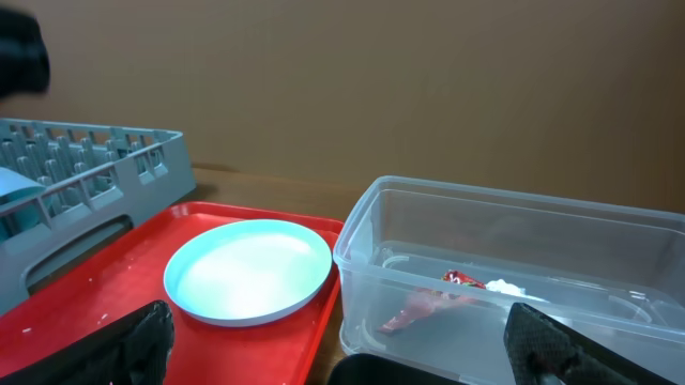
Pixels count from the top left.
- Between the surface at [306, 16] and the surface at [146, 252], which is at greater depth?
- The surface at [306, 16]
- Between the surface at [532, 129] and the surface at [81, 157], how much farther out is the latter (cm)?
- 8.0 centimeters
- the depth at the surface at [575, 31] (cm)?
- 45.8 centimeters
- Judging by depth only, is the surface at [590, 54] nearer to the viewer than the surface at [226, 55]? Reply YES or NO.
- YES
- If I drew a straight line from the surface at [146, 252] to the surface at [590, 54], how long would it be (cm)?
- 64.1 centimeters
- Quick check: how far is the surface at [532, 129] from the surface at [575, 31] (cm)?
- 13.8 centimeters
